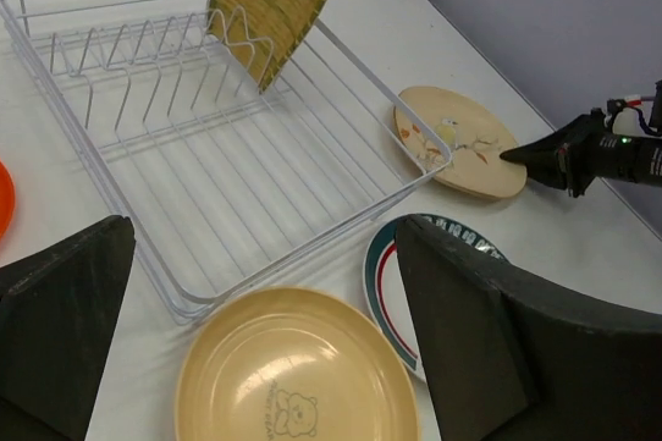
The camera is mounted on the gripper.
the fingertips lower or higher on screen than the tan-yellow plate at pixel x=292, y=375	higher
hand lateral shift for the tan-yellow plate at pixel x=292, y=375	1.4cm right
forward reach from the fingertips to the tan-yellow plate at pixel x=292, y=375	3.6cm
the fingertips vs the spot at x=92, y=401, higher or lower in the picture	higher
